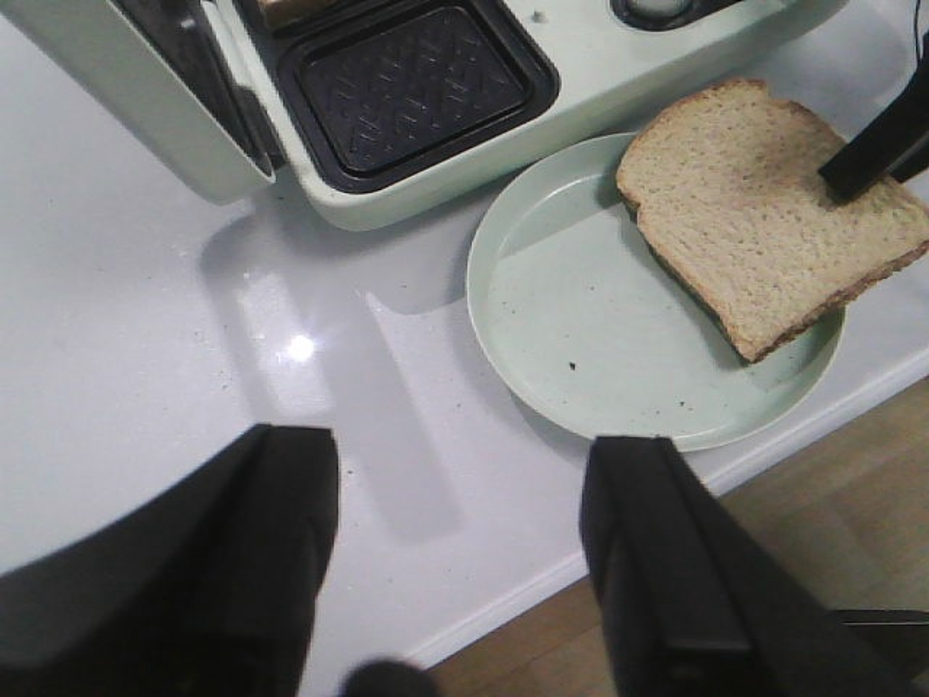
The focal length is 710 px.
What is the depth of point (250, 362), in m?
0.396
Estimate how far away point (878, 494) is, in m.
1.063
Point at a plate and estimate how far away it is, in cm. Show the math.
Position in the image: (591, 334)
Edge pixels: (498, 199), (764, 426)
Size in the image = √((764 − 498)² + (426 − 199)²) = 350 px
Physical size ≈ 18.0 cm
Depth = focal length × physical size ÷ size in the image = 710 × 18.0 ÷ 350 = 36.5 cm
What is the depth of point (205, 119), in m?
0.277
